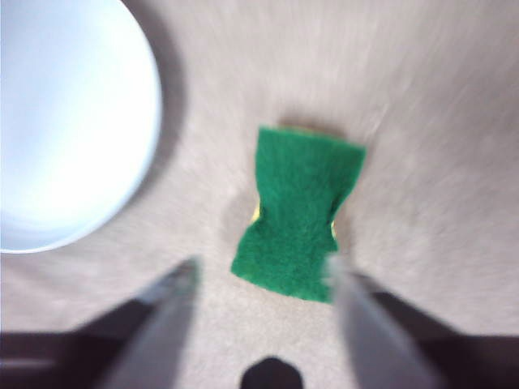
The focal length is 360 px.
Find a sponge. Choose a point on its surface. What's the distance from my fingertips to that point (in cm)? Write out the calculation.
Where the fingertips would meet: at (265, 263), depth ≈ 13.4 cm
Sponge: at (306, 170), depth ≈ 21.7 cm
Forward = object depth - fingertip depth = 21.7 - 13.4 = 8.3 cm
Right of the fingertips ≈ 2.5 cm
Down from the fingertips ≈ -4.0 cm
Distance = sqrt(forward^2 + right^2 + down^2) = sqrt(8.3^2 + 2.5^2 + (-4.0)^2) = 9.5 cm
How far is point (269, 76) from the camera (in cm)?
25.8
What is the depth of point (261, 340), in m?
0.26
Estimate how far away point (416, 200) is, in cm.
24.8
